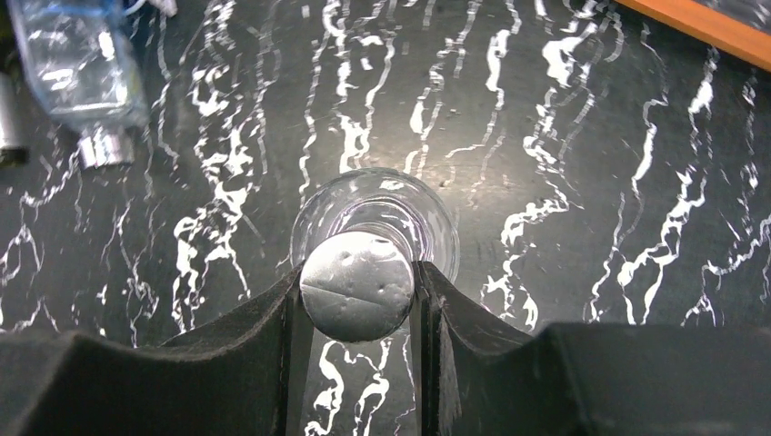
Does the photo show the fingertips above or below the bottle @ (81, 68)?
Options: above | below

below

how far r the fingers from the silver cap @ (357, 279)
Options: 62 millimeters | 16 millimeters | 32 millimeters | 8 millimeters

32 millimeters

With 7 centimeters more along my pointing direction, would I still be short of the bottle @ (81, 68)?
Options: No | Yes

Yes

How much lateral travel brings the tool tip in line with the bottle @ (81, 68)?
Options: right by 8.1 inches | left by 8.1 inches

left by 8.1 inches

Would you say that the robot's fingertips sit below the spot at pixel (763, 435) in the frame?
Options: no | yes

no

